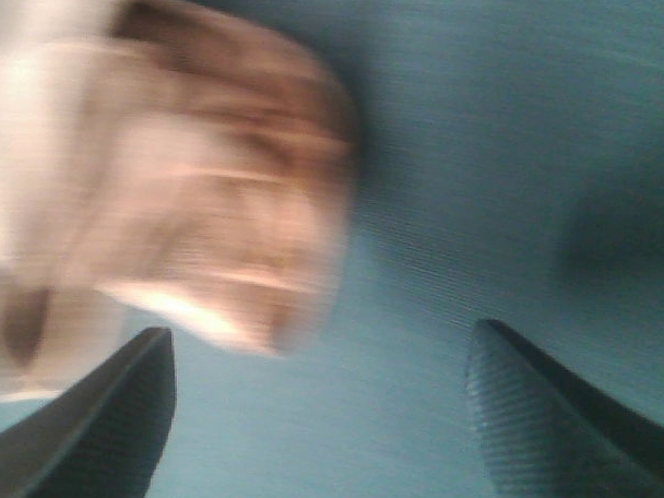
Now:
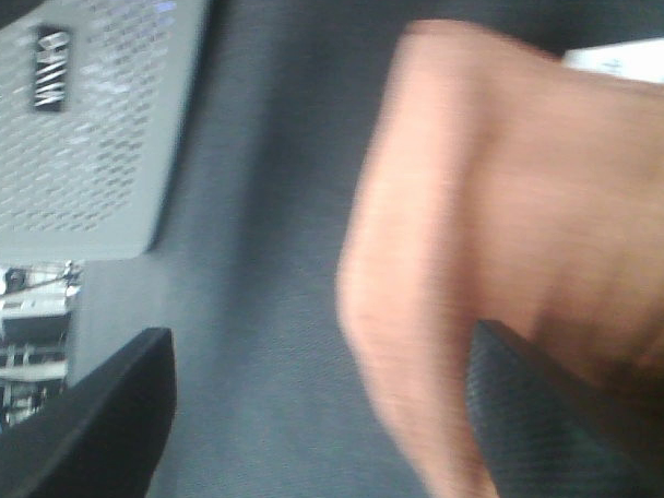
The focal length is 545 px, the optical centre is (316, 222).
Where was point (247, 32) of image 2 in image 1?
out of view
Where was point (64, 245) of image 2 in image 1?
out of view
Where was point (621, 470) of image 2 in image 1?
on the gripper
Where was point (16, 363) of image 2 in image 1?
out of view
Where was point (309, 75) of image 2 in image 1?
out of view
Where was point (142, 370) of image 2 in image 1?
on the gripper
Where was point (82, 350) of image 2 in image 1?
out of view
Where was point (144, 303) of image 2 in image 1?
out of view
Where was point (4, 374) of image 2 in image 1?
out of view
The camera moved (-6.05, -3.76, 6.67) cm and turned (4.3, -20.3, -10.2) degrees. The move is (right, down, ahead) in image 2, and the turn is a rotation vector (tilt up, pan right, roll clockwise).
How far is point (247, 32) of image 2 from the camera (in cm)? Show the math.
In image 1: out of view, so can't triangulate
Estimated depth ≈ 28.4 cm
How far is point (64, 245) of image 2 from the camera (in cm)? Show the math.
In image 1: out of view, so can't triangulate
Estimated depth ≈ 35.9 cm
